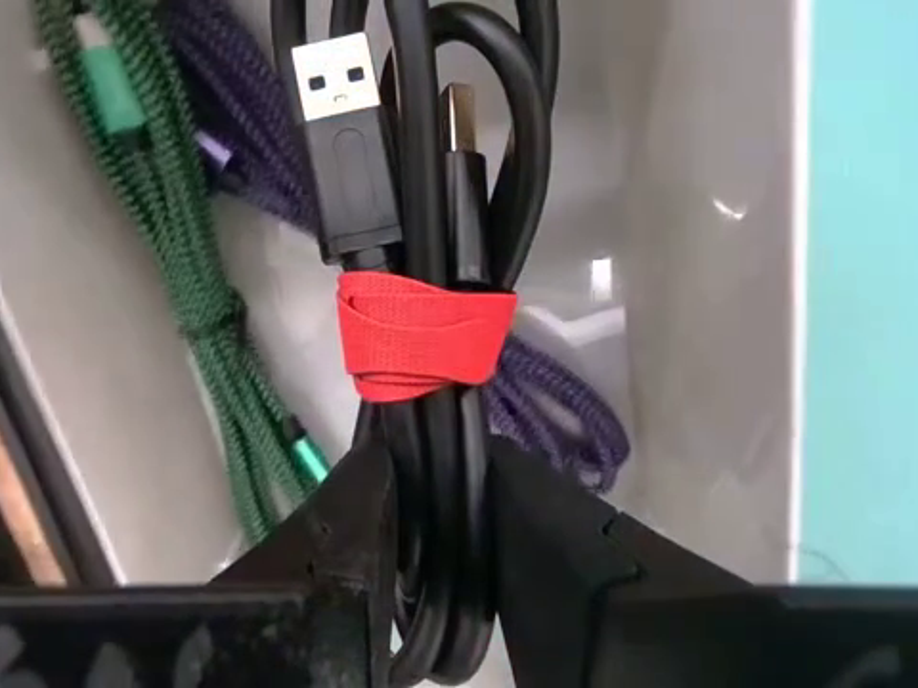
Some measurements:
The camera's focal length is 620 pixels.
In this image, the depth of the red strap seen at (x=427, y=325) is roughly 3.4in.
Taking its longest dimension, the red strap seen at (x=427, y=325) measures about 0.9in.
